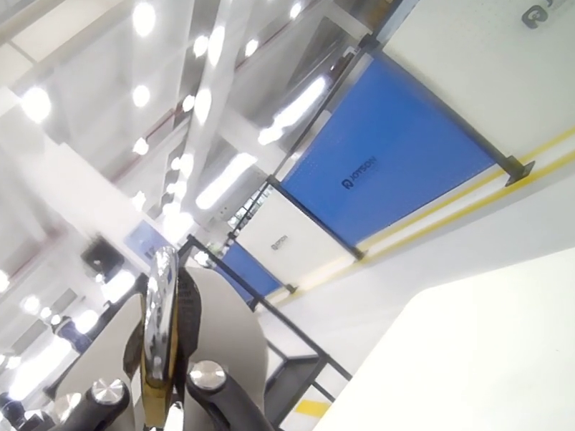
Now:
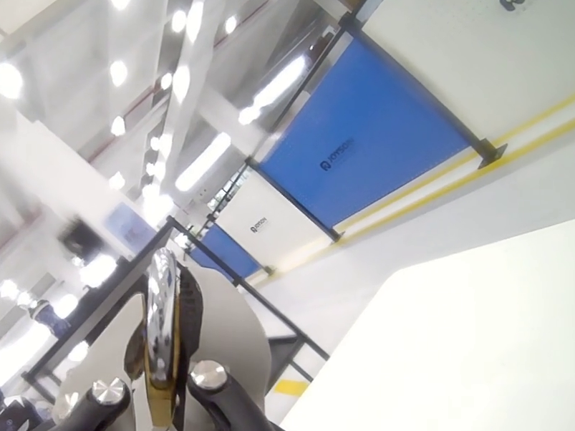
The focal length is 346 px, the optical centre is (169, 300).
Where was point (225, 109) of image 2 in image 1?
[245, 129]
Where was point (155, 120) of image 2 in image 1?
[176, 141]
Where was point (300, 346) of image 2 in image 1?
[322, 366]
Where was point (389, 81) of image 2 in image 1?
[411, 100]
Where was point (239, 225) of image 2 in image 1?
[260, 243]
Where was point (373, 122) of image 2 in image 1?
[395, 140]
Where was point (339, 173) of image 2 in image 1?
[361, 191]
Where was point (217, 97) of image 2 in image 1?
[237, 118]
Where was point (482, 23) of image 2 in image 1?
[504, 41]
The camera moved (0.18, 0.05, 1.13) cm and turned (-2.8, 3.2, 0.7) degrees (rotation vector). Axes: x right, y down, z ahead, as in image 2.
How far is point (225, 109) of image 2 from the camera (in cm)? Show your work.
Match in image 1: (245, 129)
Lens distortion: small
Corrected for the turn = (245, 129) rotated by (2.8, -3.2, -0.7) degrees = (224, 109)
Shift in x = 224 - 225 = -1 px, too small to triangulate
Estimated depth ≈ 553.7 cm
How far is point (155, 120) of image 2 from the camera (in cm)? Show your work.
Match in image 1: (176, 141)
Lens distortion: small
Corrected for the turn = (176, 141) rotated by (2.8, -3.2, -0.7) degrees = (155, 120)
Shift in x = 155 - 155 = 0 px, too small to triangulate
Estimated depth ≈ 566.7 cm
